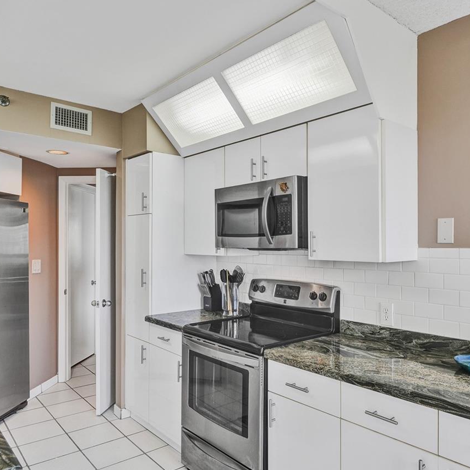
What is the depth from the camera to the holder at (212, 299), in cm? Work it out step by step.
Edge pixels: (212, 284), (212, 312)
True span across the view: about 22.4 cm
Span in pixels = 312 - 284 = 28 px
Focal length: about 390 px
Distance = focal length * true span / span in pixels = 390 * 22.4 / 28 = 312.0 cm
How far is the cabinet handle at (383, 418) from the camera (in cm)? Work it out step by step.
Edge pixels: (364, 410), (398, 422)
True span across the view: about 14.5 cm
Span in pixels = sqrt((398 - 364)^2 + (422 - 410)^2) = 36 px
Distance = focal length * true span / span in pixels = 390 * 14.5 / 36 = 157.1 cm
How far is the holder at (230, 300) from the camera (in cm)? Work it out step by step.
Edge pixels: (227, 280), (229, 315)
True span across the view: about 27.2 cm
Span in pixels = sqrt((229 - 227)^2 + (315 - 280)^2) = 35 px
Distance = focal length * true span / span in pixels = 390 * 27.2 / 35 = 303.1 cm
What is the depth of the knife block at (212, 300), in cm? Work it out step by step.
Edge pixels: (213, 284), (213, 312)
True span across the view: about 22.6 cm
Span in pixels = 312 - 284 = 28 px
Distance = focal length * true span / span in pixels = 390 * 22.6 / 28 = 314.8 cm
